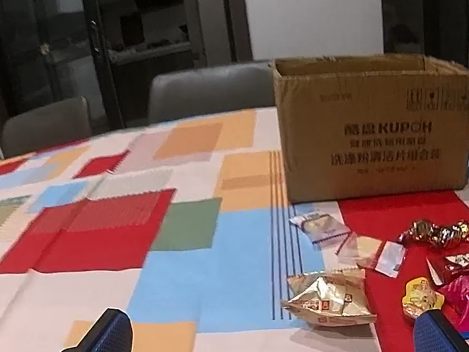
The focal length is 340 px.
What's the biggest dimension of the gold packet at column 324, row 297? Approx. 6.1 centimeters
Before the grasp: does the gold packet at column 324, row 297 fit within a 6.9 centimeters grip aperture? Yep
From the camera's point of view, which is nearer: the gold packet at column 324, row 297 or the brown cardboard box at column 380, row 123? The gold packet
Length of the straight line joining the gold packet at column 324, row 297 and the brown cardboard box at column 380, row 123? Approx. 20.8 centimeters
